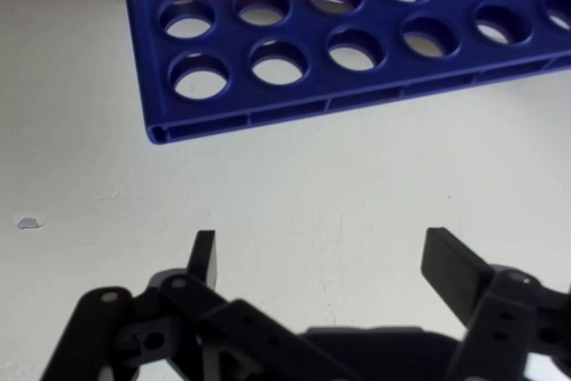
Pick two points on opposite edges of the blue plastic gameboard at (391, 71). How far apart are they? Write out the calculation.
True size ~ 18.4 cm
Opposite edges: (137, 71), (545, 71)
Apparent size = 545 - 137 = 408 px
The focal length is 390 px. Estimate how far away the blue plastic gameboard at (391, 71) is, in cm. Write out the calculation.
Distance = focal length * true size / apparent size = 390 * 18.4 / 408 = 17.6 cm
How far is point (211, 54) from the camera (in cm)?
16.8
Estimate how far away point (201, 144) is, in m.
0.355
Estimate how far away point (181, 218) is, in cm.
32.2
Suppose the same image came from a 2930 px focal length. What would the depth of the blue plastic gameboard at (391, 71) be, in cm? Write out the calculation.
Distance = focal length * true size / apparent size = 2930 * 18.4 / 408 = 132.1 cm
